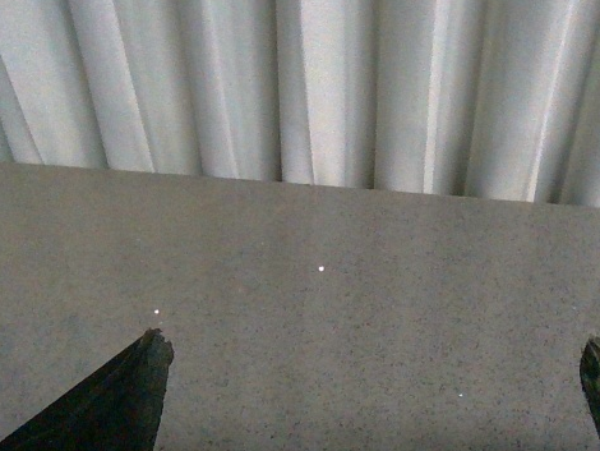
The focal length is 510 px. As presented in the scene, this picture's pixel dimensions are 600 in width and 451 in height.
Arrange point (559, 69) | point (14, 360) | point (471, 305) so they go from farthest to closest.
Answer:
point (559, 69)
point (471, 305)
point (14, 360)

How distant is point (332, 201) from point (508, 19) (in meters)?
0.305

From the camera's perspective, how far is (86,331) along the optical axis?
1.558 ft

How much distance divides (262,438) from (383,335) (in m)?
0.149

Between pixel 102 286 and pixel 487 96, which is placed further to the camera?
pixel 487 96

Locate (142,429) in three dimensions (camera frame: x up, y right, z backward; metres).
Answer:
(-0.036, -0.028, -0.089)

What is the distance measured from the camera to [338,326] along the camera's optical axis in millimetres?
470

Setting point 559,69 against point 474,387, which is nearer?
point 474,387

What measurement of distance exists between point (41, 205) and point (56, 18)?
0.789 ft

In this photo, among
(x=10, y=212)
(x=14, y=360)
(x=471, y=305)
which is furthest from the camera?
(x=10, y=212)

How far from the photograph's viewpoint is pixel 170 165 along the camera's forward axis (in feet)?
2.448

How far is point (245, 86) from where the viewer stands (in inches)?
26.27

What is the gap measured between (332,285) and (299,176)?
0.228 m

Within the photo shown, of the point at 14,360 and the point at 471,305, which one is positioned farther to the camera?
the point at 471,305

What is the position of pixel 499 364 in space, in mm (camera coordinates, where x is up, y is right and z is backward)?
(-117, 168, -416)

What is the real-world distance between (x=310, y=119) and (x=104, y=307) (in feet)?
1.077

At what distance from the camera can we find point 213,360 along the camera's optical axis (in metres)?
0.436

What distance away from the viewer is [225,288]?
0.527 m

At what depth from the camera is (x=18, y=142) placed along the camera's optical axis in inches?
29.87

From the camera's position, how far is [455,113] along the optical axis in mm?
655

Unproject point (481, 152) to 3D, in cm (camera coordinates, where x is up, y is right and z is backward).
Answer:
(9.5, 23.8, -65.8)

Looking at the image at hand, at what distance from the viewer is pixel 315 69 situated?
62.0cm

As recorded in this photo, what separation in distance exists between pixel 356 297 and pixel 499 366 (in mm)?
151
